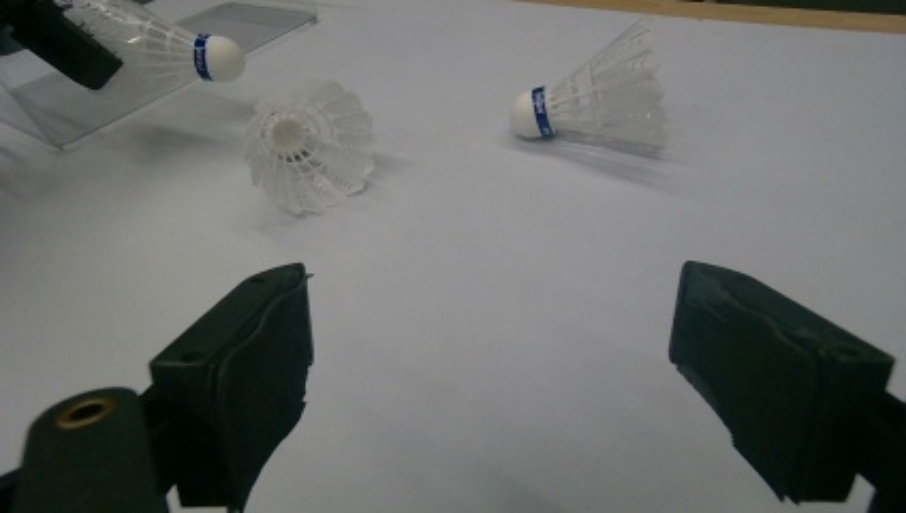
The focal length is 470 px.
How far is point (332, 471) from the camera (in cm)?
14.3
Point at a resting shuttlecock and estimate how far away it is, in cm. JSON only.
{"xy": [167, 56], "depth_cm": 25.6}
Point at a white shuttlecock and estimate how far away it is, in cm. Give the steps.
Pixel: (310, 159)
Edge pixels: (253, 172), (371, 122)
Size in pixels = sqrt((371 - 253)^2 + (172 - 122)^2) = 128 px
Real size ≈ 6.1 cm
Distance = focal length * real size / size in pixels = 470 * 6.1 / 128 = 22.4 cm
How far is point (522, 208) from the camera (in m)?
0.22
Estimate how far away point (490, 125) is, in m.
0.27
